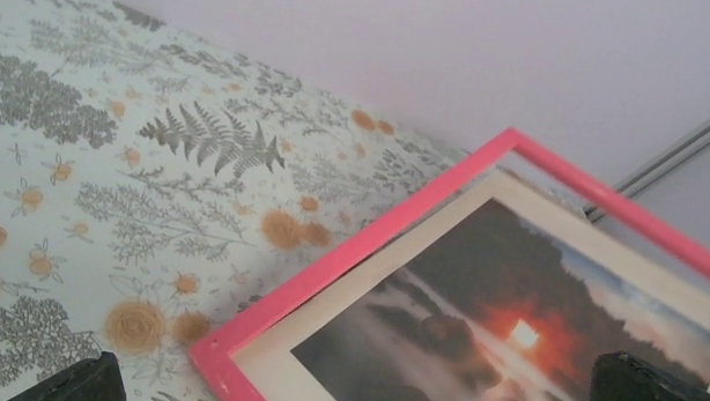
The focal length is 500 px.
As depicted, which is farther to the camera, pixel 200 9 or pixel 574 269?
pixel 200 9

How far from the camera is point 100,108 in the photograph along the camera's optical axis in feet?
1.491

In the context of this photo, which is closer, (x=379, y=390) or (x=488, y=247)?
(x=379, y=390)

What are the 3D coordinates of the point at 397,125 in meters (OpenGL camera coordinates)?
(0.062, 0.111, -0.744)

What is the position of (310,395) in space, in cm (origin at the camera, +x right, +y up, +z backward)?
(-3.2, -13.7, -35.1)

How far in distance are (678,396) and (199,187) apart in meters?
0.439

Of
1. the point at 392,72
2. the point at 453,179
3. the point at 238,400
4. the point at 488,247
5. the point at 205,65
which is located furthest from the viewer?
the point at 392,72

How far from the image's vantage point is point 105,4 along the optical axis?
0.545 metres

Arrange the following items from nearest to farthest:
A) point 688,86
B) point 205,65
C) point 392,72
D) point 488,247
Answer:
point 488,247, point 205,65, point 392,72, point 688,86

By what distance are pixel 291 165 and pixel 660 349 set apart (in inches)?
15.32

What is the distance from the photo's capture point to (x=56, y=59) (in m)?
0.460

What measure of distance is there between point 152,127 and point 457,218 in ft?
0.998

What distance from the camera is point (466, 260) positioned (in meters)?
0.446

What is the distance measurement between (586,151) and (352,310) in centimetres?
63.0

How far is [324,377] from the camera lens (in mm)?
361

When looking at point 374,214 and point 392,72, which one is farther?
point 392,72

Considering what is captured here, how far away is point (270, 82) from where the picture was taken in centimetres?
63.0

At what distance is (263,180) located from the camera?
0.518 metres

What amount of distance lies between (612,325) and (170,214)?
1.280ft

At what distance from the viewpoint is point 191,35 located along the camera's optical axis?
0.598 metres

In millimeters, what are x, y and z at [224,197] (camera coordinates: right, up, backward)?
(-124, 3, -475)

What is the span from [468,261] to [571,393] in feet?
0.425

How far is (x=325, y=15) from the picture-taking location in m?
0.606
